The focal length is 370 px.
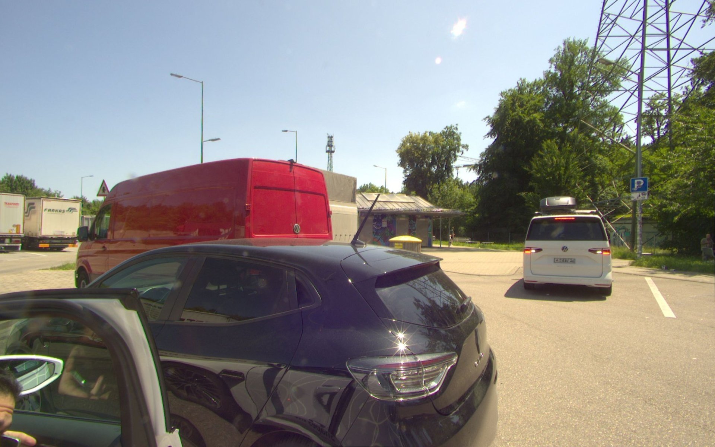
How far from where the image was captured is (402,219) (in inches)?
1177

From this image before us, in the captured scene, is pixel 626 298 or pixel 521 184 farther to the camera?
pixel 521 184

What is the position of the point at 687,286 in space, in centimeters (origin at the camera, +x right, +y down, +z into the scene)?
(912, 149, 1011)

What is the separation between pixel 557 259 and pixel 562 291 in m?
1.22

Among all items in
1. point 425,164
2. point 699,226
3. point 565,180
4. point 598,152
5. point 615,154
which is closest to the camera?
point 699,226

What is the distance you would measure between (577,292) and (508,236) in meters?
46.2

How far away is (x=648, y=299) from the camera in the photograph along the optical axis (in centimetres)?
819

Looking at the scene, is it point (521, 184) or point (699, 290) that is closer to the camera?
point (699, 290)

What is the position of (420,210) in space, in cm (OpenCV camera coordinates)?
(488, -148, 2855)

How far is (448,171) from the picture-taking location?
63.6 m

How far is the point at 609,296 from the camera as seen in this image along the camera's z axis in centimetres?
844

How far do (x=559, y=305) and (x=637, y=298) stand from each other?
7.79 ft

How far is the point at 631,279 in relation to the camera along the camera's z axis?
11.6 m

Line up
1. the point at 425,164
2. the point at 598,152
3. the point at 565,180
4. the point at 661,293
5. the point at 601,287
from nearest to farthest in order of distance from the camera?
the point at 601,287 → the point at 661,293 → the point at 565,180 → the point at 598,152 → the point at 425,164

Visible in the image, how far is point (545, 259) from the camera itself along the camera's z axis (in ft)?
28.3

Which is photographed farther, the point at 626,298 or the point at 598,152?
the point at 598,152

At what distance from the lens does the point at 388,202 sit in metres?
30.4

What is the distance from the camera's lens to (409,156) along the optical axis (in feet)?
205

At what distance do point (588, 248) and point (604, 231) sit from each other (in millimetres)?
474

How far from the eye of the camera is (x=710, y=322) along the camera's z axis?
19.9 feet

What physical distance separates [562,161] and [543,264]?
27330 millimetres

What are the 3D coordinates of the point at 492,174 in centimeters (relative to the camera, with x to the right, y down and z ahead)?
(1842, -738, 4994)

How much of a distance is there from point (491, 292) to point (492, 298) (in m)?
0.75
